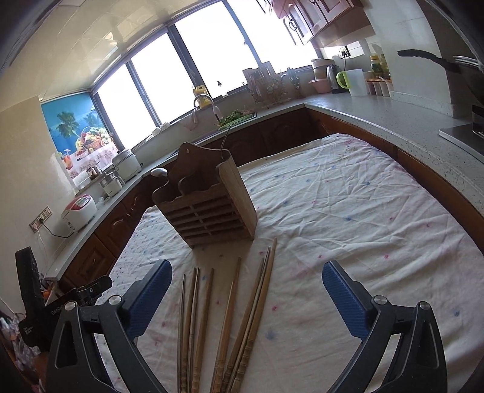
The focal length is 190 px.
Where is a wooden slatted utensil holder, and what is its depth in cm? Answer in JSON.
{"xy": [204, 198], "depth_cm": 28.1}
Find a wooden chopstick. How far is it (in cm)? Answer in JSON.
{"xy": [202, 330], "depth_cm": 20.2}
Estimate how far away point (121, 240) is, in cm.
107.8
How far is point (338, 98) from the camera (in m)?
0.843
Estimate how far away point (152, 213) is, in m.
0.639
